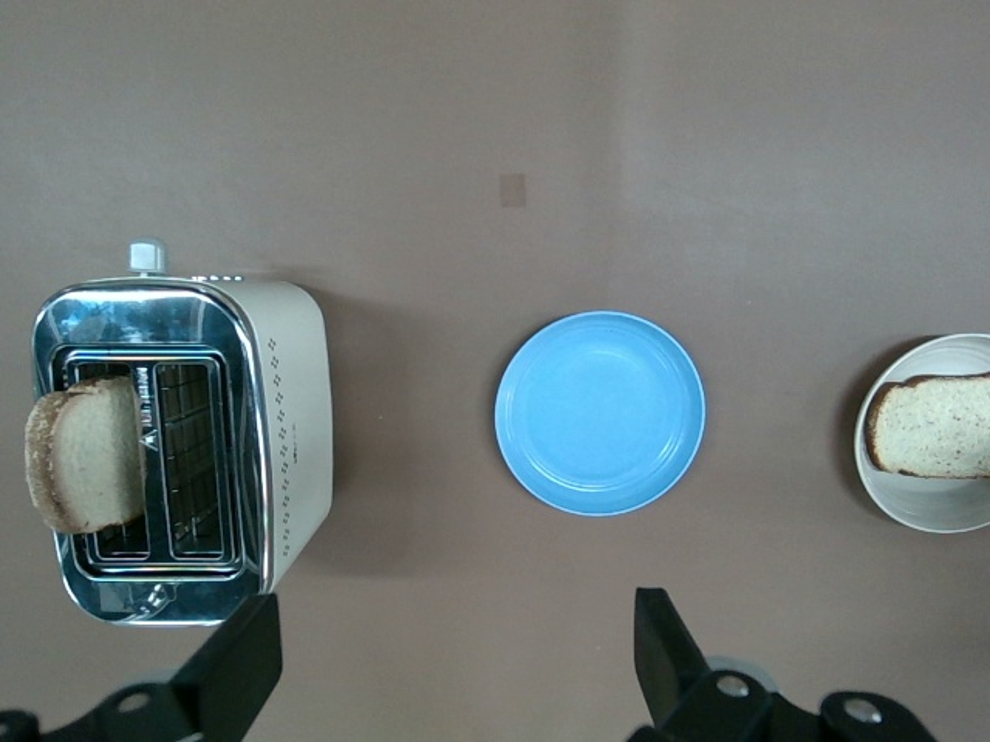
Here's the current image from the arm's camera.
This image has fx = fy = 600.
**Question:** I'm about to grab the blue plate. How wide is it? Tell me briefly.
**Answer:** Around 19.9 centimeters across.

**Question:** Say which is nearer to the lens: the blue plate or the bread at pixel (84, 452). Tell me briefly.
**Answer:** The bread sits closer.

